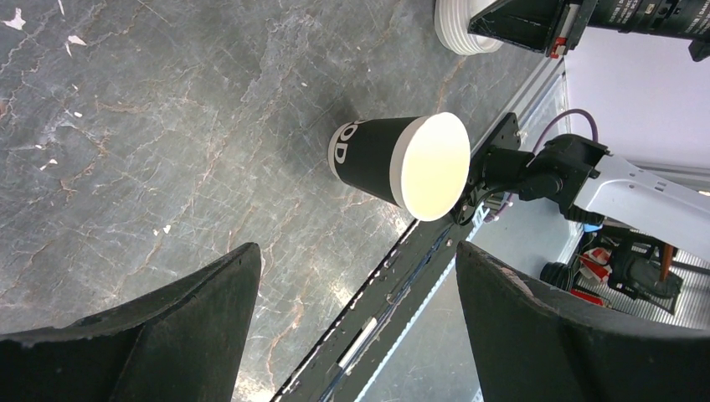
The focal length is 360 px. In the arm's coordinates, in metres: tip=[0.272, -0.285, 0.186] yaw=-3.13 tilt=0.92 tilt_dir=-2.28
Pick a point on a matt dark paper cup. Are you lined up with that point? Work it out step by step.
Matt dark paper cup: at (400, 158)
Going straight down, the gripper lands at: (206, 185)
Offset right in the image ≈ 0.105 m
Offset up in the image ≈ 0.021 m
Image right, in the arm's axes = (cos(yaw), sin(yaw)) = (cos(-3.13), sin(-3.13)) = (-1.000, -0.012)
Image up, in the arm's axes = (-sin(yaw), cos(yaw)) = (0.012, -1.000)
Move = offset right × image right + offset up × image up = 0.105 × (-1.000, -0.012) + 0.021 × (0.012, -1.000) = (-0.105, -0.022) m
Goal = tip + move = (0.272, -0.285) + (-0.105, -0.022) = (0.167, -0.307) m
Distance to move = √((-0.105)² + (-0.022)²) = 0.107 m
Lined up (within 0.02 m)? 0.107 ≥ 0.02, so no
